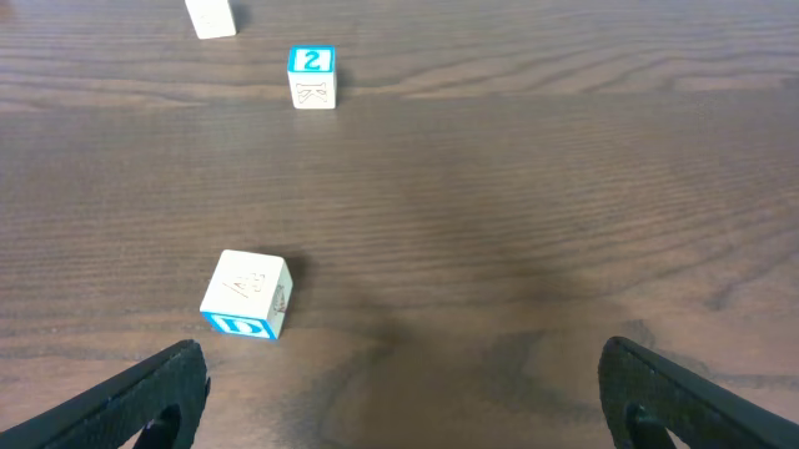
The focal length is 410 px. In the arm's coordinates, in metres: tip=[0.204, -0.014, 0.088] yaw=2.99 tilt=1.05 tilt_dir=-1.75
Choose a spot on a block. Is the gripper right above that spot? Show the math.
Block: at (245, 301)
Spot straight below the gripper: (385, 434)
Error right in the picture ≈ -0.063 m
Error up in the picture ≈ 0.047 m
Picture right, in the arm's axes = (cos(yaw), sin(yaw)) = (cos(2.99), sin(2.99)) = (-0.989, 0.151)
Picture up, in the arm's axes = (-sin(yaw), cos(yaw)) = (-0.151, -0.989)
Move = error right × picture right + error up × picture up = -0.063 × (-0.989, 0.151) + 0.047 × (-0.151, -0.989) = (0.055, -0.056) m
Target = tip + move = (0.204, -0.014) + (0.055, -0.056) = (0.259, -0.070) m
Distance to move = √(0.055² + (-0.056)²) = 0.078 m
Lined up (within 0.02 m)? 0.078 ≥ 0.02, so no
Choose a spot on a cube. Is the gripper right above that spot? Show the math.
Cube: at (209, 26)
Spot straight below the gripper: (385, 434)
Error right in the picture ≈ -0.147 m
Error up in the picture ≈ 0.286 m
Picture right, in the arm's axes = (cos(yaw), sin(yaw)) = (cos(2.99), sin(2.99)) = (-0.989, 0.151)
Picture up, in the arm's axes = (-sin(yaw), cos(yaw)) = (-0.151, -0.989)
Move = error right × picture right + error up × picture up = -0.147 × (-0.989, 0.151) + 0.286 × (-0.151, -0.989) = (0.102, -0.305) m
Target = tip + move = (0.204, -0.014) + (0.102, -0.305) = (0.306, -0.319) m
Distance to move = √(0.102² + (-0.305)²) = 0.322 m
Lined up (within 0.02 m)? 0.322 ≥ 0.02, so no
